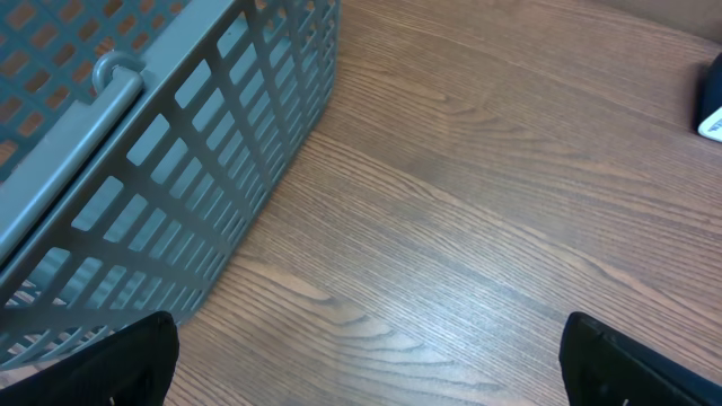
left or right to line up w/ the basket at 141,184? Left
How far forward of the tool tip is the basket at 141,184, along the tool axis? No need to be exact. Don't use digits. Four inches
